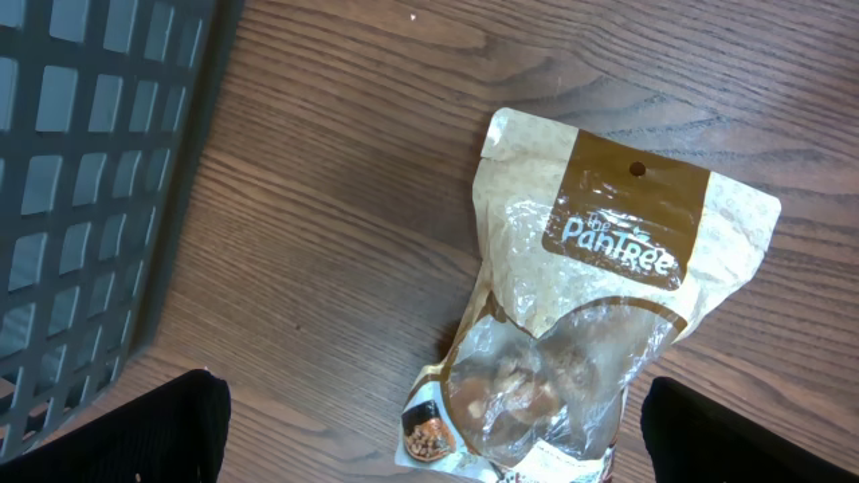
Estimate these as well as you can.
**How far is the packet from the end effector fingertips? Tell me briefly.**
The gap is 154 millimeters.

